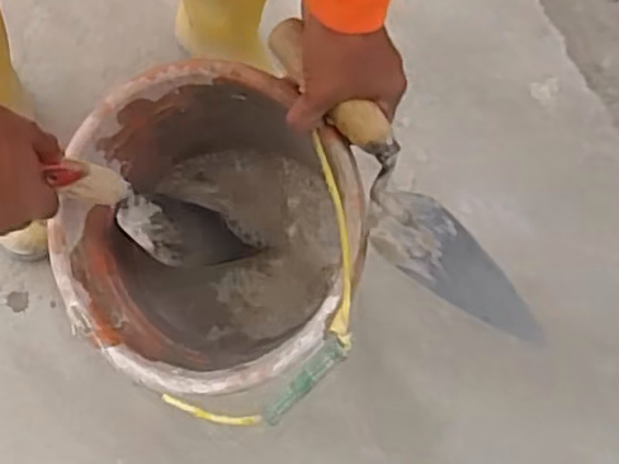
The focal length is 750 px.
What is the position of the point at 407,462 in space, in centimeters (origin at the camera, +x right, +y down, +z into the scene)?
(11.3, 27.0, 90.2)

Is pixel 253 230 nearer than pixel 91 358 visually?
Yes

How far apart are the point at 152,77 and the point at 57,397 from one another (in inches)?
16.99

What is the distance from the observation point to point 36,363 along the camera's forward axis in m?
0.869

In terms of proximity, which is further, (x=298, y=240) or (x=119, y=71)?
(x=119, y=71)

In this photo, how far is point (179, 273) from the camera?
74.1cm

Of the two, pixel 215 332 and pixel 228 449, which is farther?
pixel 228 449

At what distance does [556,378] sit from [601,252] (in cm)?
18.1

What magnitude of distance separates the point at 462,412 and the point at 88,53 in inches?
27.26

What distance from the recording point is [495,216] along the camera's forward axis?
1.029m

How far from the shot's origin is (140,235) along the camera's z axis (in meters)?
0.664

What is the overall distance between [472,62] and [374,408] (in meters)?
0.522

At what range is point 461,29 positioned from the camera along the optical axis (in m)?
1.143

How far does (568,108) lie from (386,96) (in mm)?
596

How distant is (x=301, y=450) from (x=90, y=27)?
2.172 ft

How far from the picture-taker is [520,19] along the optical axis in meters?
1.144

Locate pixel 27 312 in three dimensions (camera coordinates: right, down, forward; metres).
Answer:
(-0.348, 0.100, 0.887)

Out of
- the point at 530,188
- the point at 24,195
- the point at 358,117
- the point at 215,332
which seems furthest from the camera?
the point at 530,188

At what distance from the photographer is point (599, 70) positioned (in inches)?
48.97

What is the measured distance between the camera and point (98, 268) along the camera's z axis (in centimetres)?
67.9

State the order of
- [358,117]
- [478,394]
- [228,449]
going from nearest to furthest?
1. [358,117]
2. [228,449]
3. [478,394]

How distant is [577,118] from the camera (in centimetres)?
110.0

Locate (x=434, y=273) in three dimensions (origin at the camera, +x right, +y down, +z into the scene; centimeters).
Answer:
(9.2, 3.1, 58.4)
